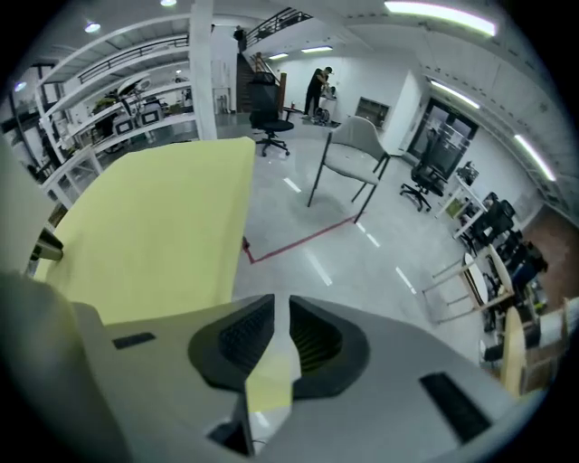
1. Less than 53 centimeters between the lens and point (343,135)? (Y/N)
N
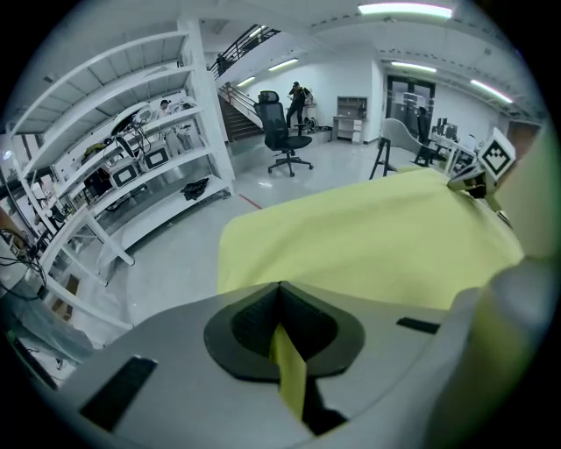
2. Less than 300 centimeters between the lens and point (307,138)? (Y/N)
Y
